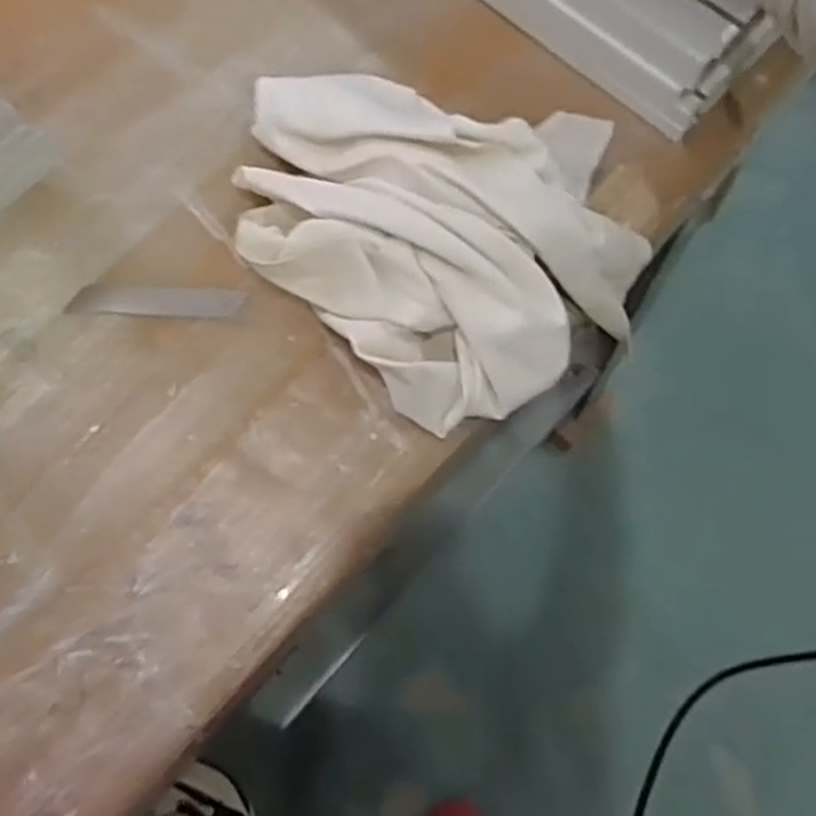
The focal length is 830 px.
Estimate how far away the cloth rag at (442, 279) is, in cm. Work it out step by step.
Endpoints: (237, 251), (652, 251)
Physical size: about 22.4 cm
Apparent size = 652 - 237 = 415 px
Depth = focal length * physical size / apparent size = 830 * 22.4 / 415 = 44.8 cm
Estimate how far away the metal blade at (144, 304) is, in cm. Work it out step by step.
Endpoints: (72, 298), (243, 305)
Physical size: about 9.6 cm
Apparent size = sqrt((243 - 72)^2 + (305 - 298)^2) = 171 px
Depth = focal length * physical size / apparent size = 830 * 9.6 / 171 = 46.6 cm
